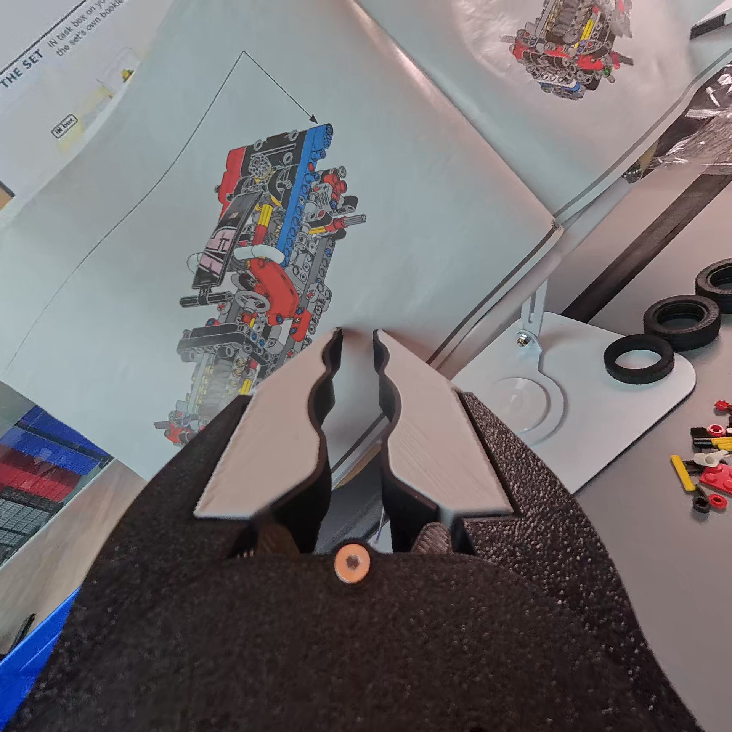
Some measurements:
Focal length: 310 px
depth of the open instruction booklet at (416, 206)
5.6 inches
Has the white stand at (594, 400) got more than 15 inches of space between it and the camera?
no
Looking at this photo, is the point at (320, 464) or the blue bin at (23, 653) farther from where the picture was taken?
the blue bin at (23, 653)
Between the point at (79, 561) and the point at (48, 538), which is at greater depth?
the point at (48, 538)
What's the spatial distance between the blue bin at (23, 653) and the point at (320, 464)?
24.7 inches
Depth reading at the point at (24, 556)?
129.0 inches
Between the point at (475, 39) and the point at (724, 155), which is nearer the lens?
the point at (475, 39)
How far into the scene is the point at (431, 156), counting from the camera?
5.5 inches
